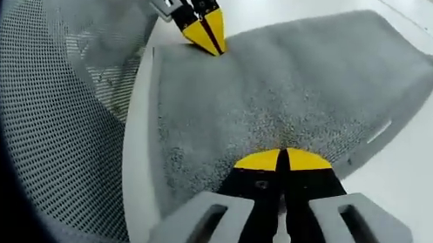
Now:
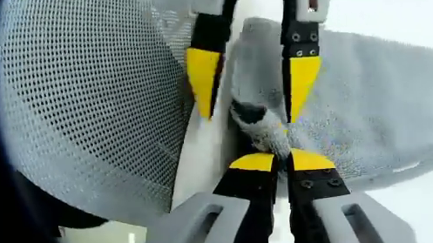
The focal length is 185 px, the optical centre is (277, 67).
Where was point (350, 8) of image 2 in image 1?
[264, 5]
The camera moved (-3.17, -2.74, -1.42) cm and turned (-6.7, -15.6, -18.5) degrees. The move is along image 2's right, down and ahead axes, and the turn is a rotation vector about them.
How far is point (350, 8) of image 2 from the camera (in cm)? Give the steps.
In image 1: (264, 5)
Lens distortion: too large to triangulate
Depth by eye ≈ 30.6 cm
